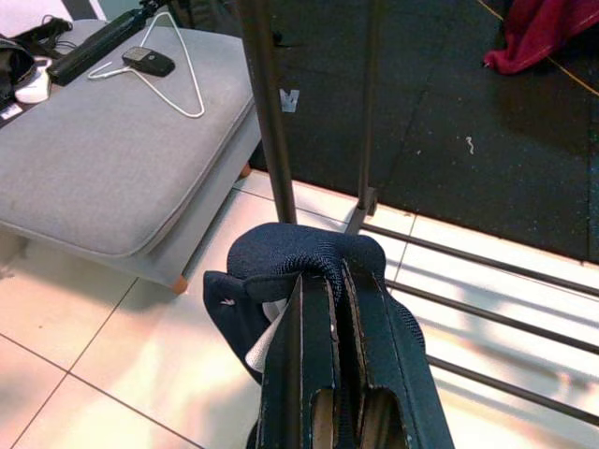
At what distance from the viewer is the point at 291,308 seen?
0.08 metres

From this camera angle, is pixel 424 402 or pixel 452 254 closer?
pixel 424 402

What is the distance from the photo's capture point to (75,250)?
578 millimetres

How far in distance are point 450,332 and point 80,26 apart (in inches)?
41.84

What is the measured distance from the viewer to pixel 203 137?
0.66 meters

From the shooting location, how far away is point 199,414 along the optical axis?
2.381 ft

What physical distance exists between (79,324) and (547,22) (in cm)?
145.8

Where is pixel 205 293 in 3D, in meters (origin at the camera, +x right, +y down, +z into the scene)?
(-0.033, 0.025, 0.134)

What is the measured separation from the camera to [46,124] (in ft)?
2.21

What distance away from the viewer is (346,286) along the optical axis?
8.9cm

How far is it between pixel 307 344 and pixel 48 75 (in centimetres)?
88.7

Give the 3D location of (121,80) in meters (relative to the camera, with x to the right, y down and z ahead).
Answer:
(-0.346, -0.273, 0.736)

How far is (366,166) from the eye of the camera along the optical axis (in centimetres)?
71.0

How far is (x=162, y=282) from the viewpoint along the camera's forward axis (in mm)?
706

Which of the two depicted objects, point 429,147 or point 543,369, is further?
point 429,147

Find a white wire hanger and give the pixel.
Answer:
(173, 79)

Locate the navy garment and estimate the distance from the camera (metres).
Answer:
[310, 257], 0.103 metres

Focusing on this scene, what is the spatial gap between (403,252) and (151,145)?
576mm

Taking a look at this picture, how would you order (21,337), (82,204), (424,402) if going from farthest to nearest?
(21,337) → (82,204) → (424,402)
